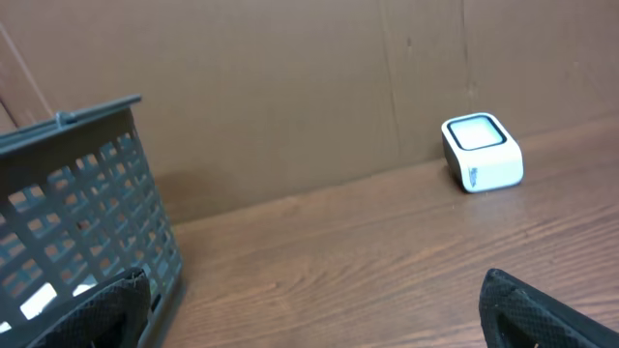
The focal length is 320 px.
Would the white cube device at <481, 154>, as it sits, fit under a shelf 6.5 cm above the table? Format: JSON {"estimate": false}
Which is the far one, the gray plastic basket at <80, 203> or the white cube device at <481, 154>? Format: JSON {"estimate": "white cube device"}
